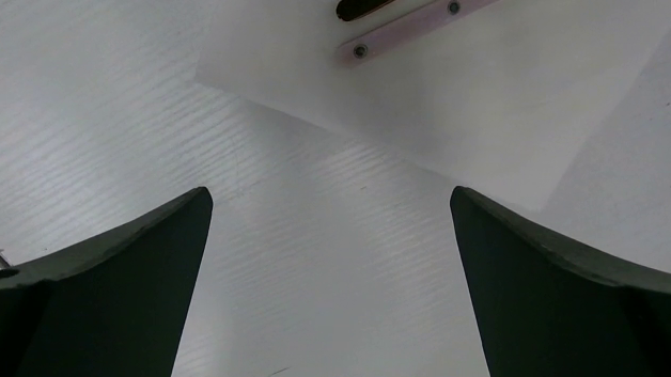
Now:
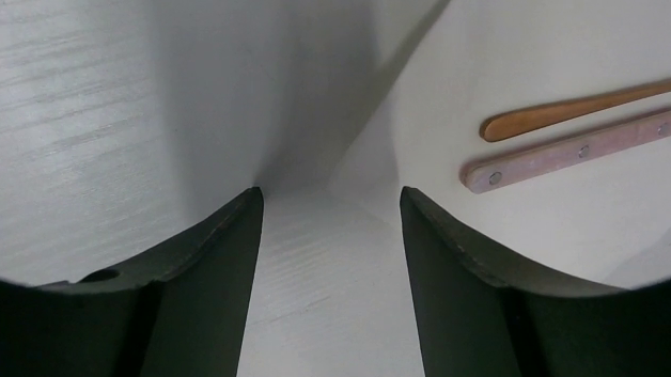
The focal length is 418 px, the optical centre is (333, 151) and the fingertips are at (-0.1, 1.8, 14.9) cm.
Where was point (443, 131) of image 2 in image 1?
[298, 20]
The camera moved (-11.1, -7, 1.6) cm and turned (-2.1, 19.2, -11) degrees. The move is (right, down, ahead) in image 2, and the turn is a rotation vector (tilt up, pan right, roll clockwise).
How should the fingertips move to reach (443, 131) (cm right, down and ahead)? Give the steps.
Match in image 1: (298, 20)
Lens distortion: small
Without the rotation = (298, 20) rotated by (2.1, -19.2, 11) degrees = (178, -27)
Disparity in x = 178 - 443 = -265 px
Pixels from centre = 178 - 333 = -155 px
Depth = (focal length * move right - pixels from centre * move ahead) / disparity = (418 * (-11.1) - (-155) * 1.6) / (-265) = (-4639.8 - (-248)) / (-265) = -4391.8 / (-265) = 16.6 cm
Right of the camera = (x - centre x) * depth / focal length = (443 - 333) * 16.6 / 418 = 4.4 cm
Down from the camera = (y - centre y) * depth / focal length = (131 - 151) * 16.6 / 418 = -0.8 cm
From the fingertips = (right, down, depth) - fingertips = (4.4, -0.8, 16.6) - (-0.1, 1.8, 14.9) = (4.5, -2.6, 1.7) cm
Between the fingers? no
